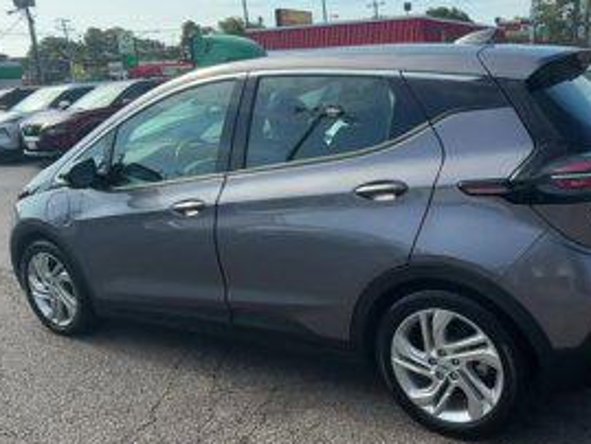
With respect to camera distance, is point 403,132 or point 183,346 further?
point 183,346

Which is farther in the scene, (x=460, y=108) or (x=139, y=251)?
(x=139, y=251)

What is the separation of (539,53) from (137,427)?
2.62m

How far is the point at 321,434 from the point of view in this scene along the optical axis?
3.06 meters

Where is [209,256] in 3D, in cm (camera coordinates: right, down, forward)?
(-42, 18, 345)

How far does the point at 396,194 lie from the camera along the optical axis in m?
2.75

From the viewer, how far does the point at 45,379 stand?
13.2 feet

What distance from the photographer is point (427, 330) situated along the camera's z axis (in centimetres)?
283

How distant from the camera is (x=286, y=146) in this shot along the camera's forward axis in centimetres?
319

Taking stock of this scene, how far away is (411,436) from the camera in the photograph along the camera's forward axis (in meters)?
2.95

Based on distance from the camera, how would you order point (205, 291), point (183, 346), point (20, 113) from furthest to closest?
point (20, 113)
point (183, 346)
point (205, 291)

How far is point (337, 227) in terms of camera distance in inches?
115

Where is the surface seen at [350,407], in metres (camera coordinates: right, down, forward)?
(0.29, 0.93, 3.26)

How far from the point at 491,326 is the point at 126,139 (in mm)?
2405

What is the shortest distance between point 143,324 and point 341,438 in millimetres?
1573

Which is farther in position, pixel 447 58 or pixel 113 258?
pixel 113 258

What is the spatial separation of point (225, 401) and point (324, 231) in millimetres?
1140

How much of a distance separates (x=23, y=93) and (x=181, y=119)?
52.6 feet

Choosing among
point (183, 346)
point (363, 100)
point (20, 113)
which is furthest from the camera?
point (20, 113)

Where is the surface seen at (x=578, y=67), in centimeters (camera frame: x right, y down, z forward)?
(135, -73, 295)

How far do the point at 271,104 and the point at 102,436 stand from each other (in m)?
1.82

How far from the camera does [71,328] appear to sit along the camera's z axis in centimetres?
454

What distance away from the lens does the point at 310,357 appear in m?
3.28
